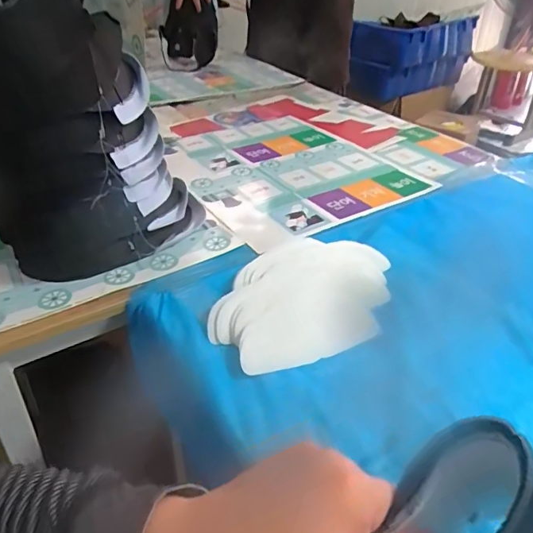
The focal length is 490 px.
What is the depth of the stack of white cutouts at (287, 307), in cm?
62.6
